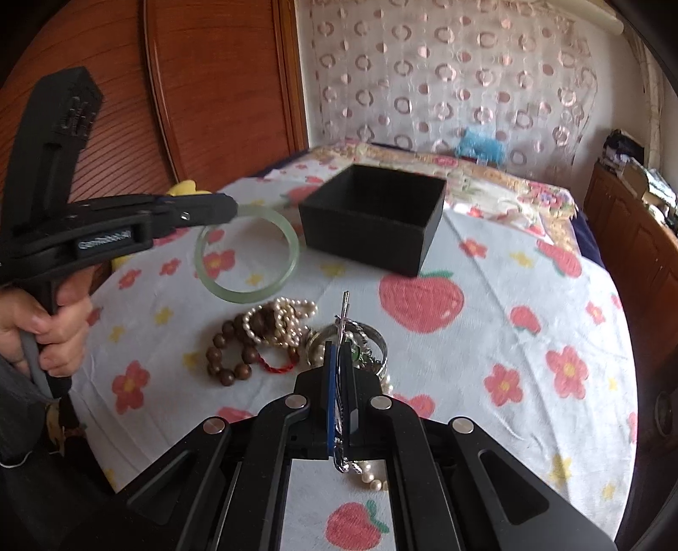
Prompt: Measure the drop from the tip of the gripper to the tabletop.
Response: 5.8cm

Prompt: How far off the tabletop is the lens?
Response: 17.5cm

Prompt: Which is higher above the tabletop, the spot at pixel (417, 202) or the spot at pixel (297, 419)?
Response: the spot at pixel (297, 419)

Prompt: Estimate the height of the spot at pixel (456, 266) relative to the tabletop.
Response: 0.0cm

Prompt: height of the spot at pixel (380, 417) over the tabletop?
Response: 9.4cm

